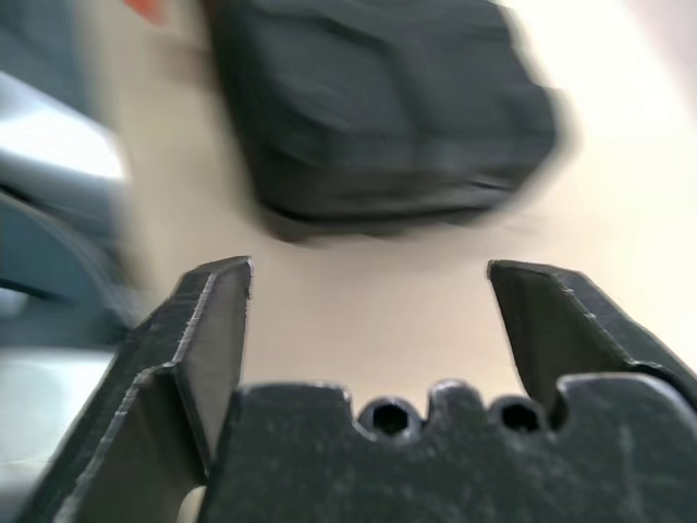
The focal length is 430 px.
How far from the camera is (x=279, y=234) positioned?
7.45 inches

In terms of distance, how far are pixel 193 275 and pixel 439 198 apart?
14.0 cm

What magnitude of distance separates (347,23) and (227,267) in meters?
0.155

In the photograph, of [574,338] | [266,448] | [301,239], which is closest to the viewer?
[266,448]

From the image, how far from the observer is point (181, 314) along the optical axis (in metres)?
0.067

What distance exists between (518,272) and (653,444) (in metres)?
0.045

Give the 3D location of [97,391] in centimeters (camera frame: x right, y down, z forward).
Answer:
(-3.2, 1.7, 5.6)

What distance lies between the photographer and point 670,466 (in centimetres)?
4.5

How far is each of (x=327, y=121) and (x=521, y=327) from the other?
0.114 metres

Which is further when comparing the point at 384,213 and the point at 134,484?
the point at 384,213

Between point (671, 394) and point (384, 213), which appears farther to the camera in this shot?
point (384, 213)

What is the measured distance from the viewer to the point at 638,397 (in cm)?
5.3

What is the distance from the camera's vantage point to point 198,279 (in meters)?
0.076

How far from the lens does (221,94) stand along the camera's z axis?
216 mm

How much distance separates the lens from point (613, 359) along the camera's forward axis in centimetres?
6.0

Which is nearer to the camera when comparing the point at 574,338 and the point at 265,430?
the point at 265,430

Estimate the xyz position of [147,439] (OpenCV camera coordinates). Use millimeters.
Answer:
(-26, 24, 57)

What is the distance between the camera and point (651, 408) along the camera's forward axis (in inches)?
2.01

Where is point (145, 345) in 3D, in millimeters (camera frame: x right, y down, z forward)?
(-28, 12, 61)

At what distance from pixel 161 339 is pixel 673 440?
6.5cm

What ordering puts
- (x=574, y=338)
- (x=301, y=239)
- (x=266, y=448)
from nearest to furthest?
(x=266, y=448), (x=574, y=338), (x=301, y=239)

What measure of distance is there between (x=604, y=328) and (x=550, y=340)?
0.048ft

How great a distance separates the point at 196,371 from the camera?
6.2 cm
